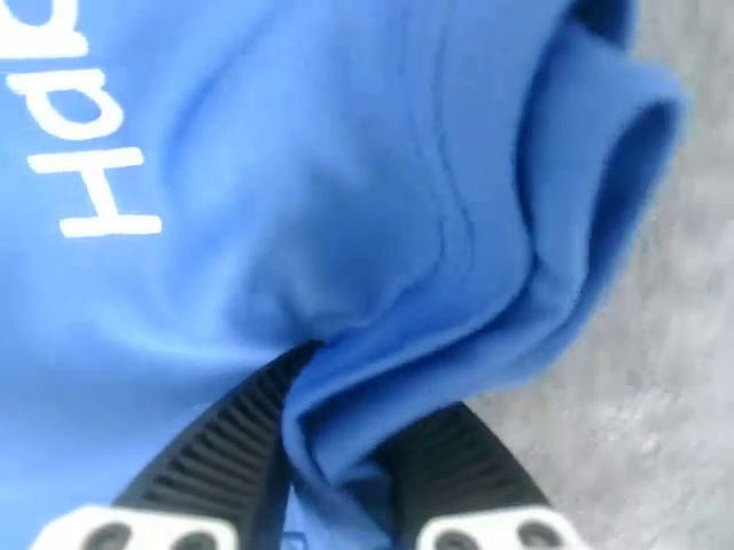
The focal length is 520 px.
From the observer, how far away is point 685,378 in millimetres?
126

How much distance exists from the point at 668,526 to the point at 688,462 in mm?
26

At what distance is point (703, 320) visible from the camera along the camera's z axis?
0.118m

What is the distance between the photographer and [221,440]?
9.4 cm

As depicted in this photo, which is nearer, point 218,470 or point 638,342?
point 218,470

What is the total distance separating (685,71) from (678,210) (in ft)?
0.090

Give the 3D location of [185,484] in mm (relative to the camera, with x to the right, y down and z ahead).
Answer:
(-31, 34, 84)

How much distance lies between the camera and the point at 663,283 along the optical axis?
115mm

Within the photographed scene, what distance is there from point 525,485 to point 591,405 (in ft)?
0.180

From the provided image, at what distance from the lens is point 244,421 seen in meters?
0.099

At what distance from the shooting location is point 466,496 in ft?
0.272

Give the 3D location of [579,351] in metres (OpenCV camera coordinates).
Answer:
(0.048, 0.018, 0.124)

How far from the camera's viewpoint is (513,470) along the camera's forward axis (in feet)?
0.290

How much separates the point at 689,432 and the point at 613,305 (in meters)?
0.045

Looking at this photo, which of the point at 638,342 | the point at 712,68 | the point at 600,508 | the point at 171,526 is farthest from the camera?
the point at 600,508

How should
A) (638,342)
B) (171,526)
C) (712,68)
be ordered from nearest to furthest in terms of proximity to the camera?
1. (171,526)
2. (712,68)
3. (638,342)

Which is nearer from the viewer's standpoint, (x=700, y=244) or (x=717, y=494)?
(x=700, y=244)

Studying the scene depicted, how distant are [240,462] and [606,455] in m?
0.098

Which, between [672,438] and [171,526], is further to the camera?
[672,438]

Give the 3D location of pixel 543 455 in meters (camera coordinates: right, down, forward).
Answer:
(0.045, 0.049, 0.140)

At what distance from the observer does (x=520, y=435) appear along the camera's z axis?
137mm

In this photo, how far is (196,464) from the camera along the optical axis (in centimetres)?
8.8

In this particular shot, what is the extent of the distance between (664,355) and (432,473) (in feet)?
0.229
